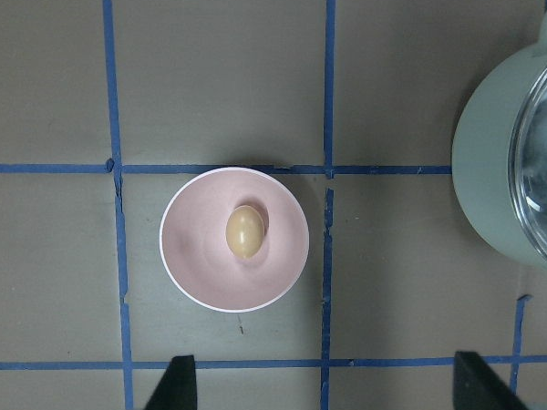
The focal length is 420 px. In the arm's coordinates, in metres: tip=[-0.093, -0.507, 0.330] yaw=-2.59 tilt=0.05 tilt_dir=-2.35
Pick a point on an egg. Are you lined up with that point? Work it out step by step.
Egg: pixel (244, 228)
Spot straight below the gripper: (289, 237)
Offset right in the picture ≈ -0.048 m
Offset up in the picture ≈ 0.013 m
Picture right, in the arm's axes = (cos(yaw), sin(yaw)) = (cos(-2.59), sin(-2.59)) = (-0.852, -0.524)
Picture up, in the arm's axes = (-sin(yaw), cos(yaw)) = (0.524, -0.852)
Move = offset right * picture right + offset up * picture up = -0.048 * (-0.852, -0.524) + 0.013 * (0.524, -0.852) = (0.048, 0.014) m
New position = tip + move = (-0.093, -0.507) + (0.048, 0.014) = (-0.045, -0.493) m
Length of the move = sqrt(0.048^2 + 0.014^2) = 0.050 m
Lined up (within 0.02 m)? 0.050 >= 0.02, so no
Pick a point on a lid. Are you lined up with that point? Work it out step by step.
Lid: pixel (544, 139)
Spot straight below the gripper: (289, 237)
Offset right in the picture ≈ 0.269 m
Offset up in the picture ≈ 0.100 m
Picture right, in the arm's axes = (cos(yaw), sin(yaw)) = (cos(-2.59), sin(-2.59)) = (-0.852, -0.524)
Picture up, in the arm's axes = (-sin(yaw), cos(yaw)) = (0.524, -0.852)
Move = offset right * picture right + offset up * picture up = 0.269 * (-0.852, -0.524) + 0.100 * (0.524, -0.852) = (-0.177, -0.226) m
New position = tip + move = (-0.093, -0.507) + (-0.177, -0.226) = (-0.270, -0.733) m
Length of the move = sqrt((-0.177)^2 + (-0.226)^2) = 0.287 m
Lined up (within 0.02 m)? 0.287 >= 0.02, so no
